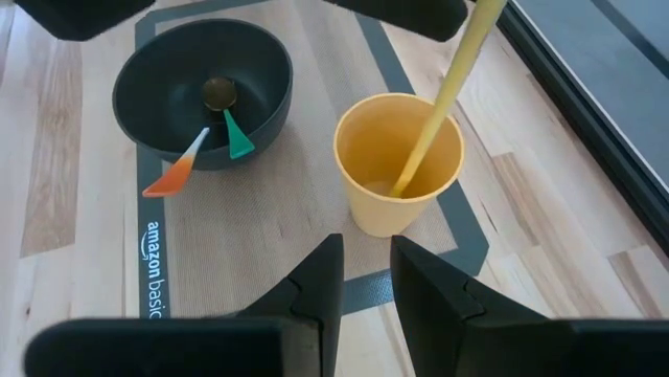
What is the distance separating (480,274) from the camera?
27.8 cm

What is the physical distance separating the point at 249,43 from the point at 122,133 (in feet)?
0.530

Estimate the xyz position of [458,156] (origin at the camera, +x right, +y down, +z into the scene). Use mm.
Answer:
(75, -21, 208)

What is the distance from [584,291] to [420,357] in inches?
10.41

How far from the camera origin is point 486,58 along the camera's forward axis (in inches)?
15.05

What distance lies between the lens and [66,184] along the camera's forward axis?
1.057 feet

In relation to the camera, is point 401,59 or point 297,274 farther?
point 401,59

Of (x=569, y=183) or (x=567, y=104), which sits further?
(x=567, y=104)

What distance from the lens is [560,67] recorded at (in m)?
0.352

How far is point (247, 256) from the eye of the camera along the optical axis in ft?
0.947

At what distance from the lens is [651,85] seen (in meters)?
1.411

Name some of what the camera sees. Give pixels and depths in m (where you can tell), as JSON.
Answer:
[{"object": "yellow cup", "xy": [397, 160]}, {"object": "dark bowl", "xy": [201, 88], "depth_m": 0.335}, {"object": "green utensil", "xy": [237, 137], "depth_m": 0.244}, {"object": "yellow utensil", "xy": [444, 96]}, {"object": "orange utensil", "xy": [175, 174], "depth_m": 0.216}]

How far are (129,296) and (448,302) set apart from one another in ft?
0.959

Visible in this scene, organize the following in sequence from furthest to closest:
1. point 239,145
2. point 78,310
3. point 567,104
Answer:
point 567,104, point 78,310, point 239,145

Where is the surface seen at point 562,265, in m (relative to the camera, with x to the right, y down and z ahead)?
(0.188, 0.062, 0.280)

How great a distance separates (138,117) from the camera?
11.25 inches

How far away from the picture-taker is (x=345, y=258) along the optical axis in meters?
0.286

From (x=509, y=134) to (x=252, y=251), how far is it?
0.271 meters
